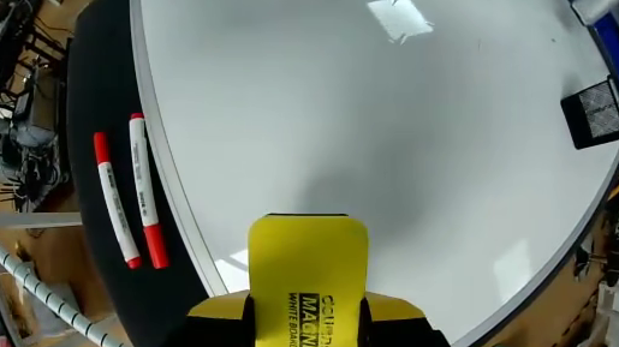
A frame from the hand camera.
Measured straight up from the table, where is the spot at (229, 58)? Around 0 millimetres.
